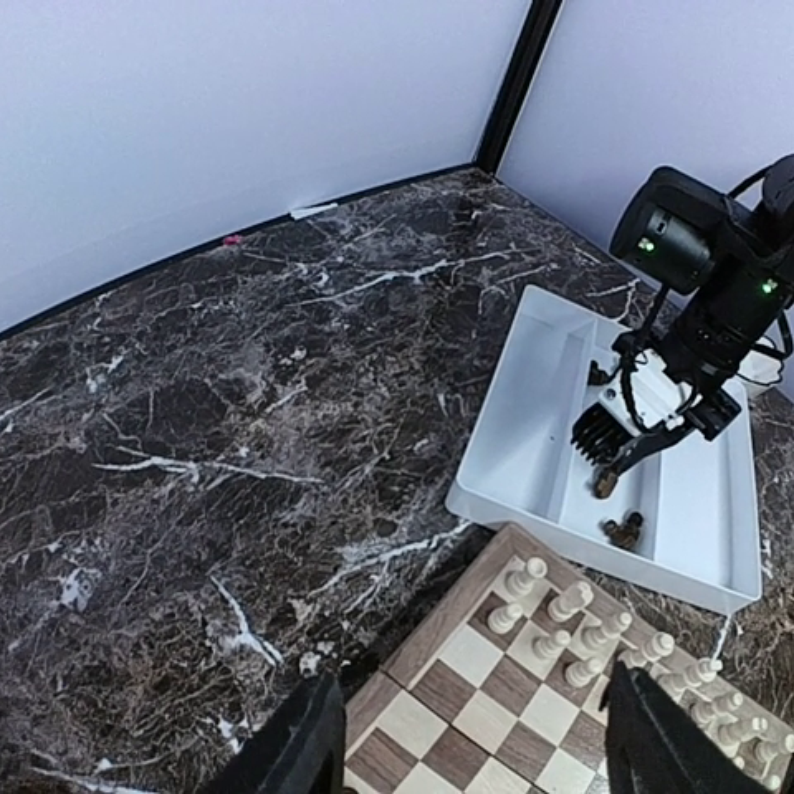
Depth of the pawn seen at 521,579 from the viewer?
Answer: 0.349 m
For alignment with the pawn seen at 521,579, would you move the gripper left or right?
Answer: right
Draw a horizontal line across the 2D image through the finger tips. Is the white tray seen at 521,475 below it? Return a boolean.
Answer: false
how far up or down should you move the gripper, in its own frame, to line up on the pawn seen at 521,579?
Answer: down by 0.160 m
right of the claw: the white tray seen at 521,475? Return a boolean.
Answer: true
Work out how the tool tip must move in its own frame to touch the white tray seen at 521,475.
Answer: right by 0.043 m / down by 0.151 m / forward by 0.325 m
